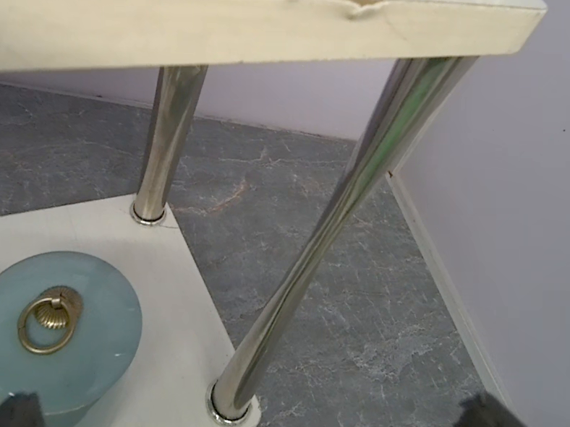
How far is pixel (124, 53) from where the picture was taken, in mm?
77 millimeters

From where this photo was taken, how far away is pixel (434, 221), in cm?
67.7 centimeters

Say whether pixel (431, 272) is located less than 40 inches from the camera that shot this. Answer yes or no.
yes

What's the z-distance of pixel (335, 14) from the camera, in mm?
98 millimeters

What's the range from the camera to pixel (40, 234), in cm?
36.4 centimeters

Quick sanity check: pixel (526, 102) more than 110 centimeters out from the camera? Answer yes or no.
no

